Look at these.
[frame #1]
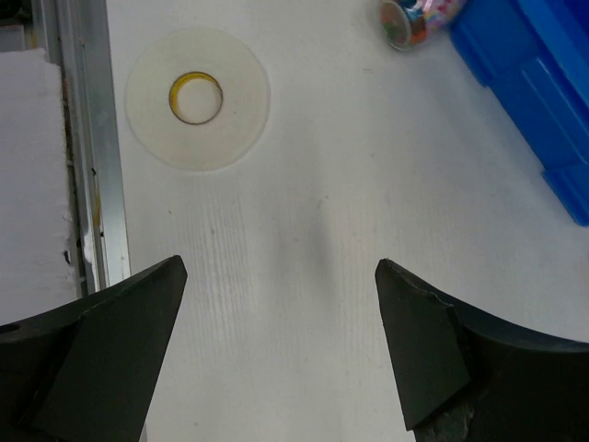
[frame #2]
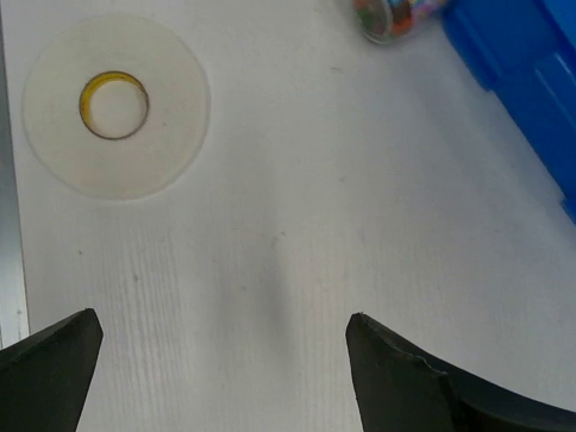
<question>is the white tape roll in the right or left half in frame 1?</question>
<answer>left</answer>
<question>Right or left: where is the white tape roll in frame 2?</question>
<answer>left</answer>
